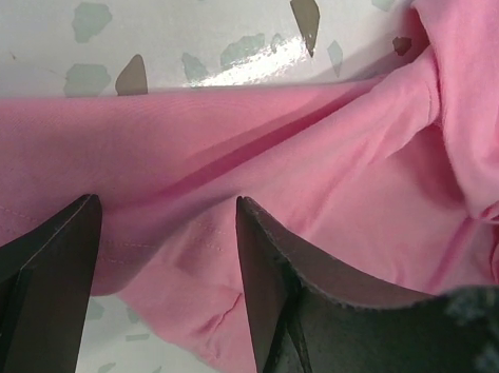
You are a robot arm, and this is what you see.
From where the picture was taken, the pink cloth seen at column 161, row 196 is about 16 cm away.
